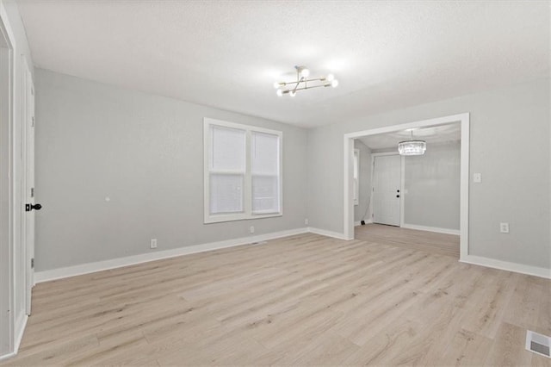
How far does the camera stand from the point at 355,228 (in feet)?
22.2

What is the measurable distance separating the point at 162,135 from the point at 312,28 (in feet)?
8.95

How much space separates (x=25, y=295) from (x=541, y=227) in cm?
552

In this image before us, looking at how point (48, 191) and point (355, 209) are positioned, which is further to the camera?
point (355, 209)

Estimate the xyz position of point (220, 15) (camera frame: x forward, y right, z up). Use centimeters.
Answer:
(202, -43, 131)

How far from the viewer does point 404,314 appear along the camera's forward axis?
2.24m

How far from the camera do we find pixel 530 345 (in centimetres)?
181

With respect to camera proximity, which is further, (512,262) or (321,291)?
(512,262)

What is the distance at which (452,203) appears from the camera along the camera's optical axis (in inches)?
241

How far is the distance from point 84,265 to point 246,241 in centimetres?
246

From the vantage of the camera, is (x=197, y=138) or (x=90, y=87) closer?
(x=90, y=87)

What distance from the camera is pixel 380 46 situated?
244cm

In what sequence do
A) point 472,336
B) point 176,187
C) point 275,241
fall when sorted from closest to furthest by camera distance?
point 472,336 → point 176,187 → point 275,241

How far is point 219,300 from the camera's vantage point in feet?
8.23

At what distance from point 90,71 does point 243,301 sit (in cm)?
315

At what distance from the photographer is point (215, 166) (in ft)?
14.8

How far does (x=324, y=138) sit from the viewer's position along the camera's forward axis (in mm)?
5742

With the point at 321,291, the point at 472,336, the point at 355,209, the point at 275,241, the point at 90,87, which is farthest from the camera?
the point at 355,209

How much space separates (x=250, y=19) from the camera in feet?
6.74

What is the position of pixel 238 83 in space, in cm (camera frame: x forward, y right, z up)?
(336, -48, 131)

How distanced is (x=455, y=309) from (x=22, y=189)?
3.76m

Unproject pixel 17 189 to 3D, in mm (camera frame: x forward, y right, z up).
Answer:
(1828, -1833, -46)

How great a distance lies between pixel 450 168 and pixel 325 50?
5327mm
